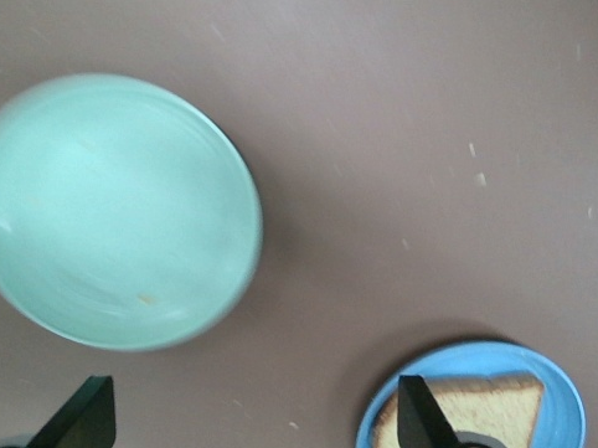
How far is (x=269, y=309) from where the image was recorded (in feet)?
1.284

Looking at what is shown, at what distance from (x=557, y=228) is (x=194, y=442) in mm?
356

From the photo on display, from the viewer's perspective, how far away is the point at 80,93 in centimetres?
31.5

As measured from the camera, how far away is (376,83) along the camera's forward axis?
341mm

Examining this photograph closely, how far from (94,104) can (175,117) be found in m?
0.055

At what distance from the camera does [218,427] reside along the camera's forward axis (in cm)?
42.4

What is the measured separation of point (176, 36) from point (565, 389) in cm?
42.5

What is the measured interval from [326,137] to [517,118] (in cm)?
14.3

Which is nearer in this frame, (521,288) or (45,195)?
(45,195)

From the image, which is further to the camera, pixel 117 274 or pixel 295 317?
pixel 295 317

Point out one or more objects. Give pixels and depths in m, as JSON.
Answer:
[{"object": "blue plate", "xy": [563, 377], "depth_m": 0.415}]

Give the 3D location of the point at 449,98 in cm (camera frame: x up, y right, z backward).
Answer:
(9.1, 10.9, -34.8)

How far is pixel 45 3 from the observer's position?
306 millimetres

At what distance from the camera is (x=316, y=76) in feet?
1.101

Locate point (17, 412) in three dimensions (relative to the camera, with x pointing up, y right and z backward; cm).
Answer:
(-16.0, -23.8, -40.5)

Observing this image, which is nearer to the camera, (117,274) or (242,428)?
(117,274)

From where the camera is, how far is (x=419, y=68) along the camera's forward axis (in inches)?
13.38

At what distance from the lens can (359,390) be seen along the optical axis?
42.3cm
